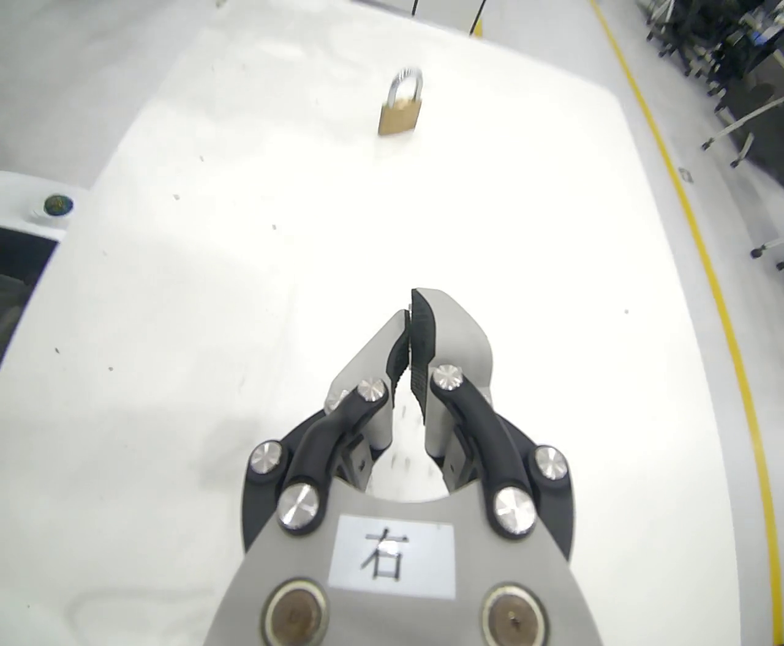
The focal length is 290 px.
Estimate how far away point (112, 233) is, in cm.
20.8
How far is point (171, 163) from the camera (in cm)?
24.2
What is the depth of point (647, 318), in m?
0.28
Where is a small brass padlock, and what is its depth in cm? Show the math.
Location: (400, 117)
Edge pixels: (386, 100), (421, 105)
Span in pixels = sqrt((421 - 386)^2 + (105 - 100)^2) = 35 px
True span ≈ 3.6 cm
Distance from the camera = focal length * true span / span in pixels = 290 * 3.6 / 35 = 29.8 cm
